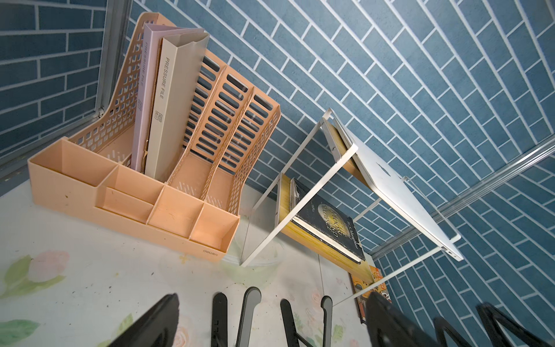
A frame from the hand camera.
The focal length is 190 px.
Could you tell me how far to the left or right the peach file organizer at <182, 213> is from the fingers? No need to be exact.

My estimate is 19 cm to the left.

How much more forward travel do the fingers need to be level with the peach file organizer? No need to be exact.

Looks like 28 cm.

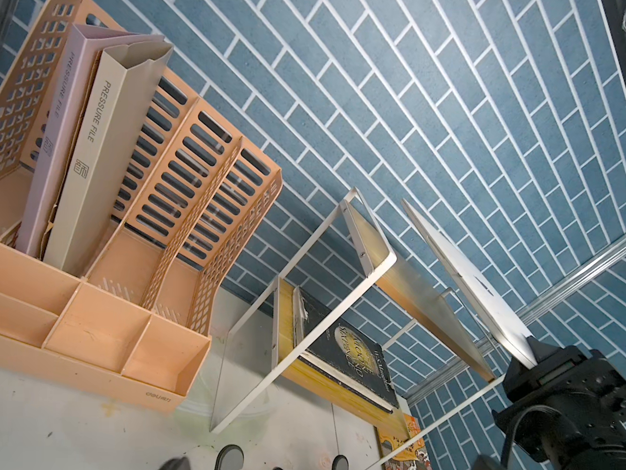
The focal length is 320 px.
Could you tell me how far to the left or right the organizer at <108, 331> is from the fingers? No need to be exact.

My estimate is 28 cm to the left.

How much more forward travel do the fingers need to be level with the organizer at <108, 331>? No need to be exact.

Looks like 27 cm.

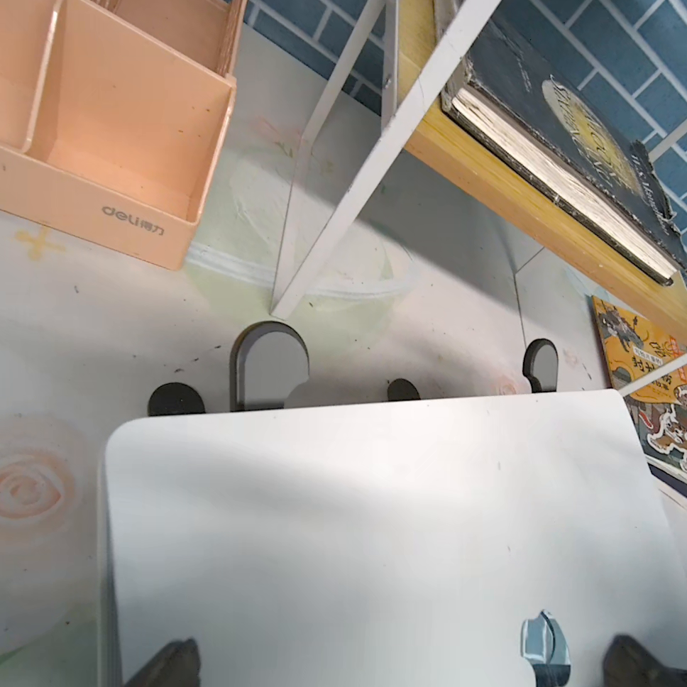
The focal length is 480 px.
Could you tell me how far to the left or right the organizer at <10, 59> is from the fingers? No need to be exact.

My estimate is 20 cm to the left.

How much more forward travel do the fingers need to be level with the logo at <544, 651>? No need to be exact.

Looks like 7 cm.

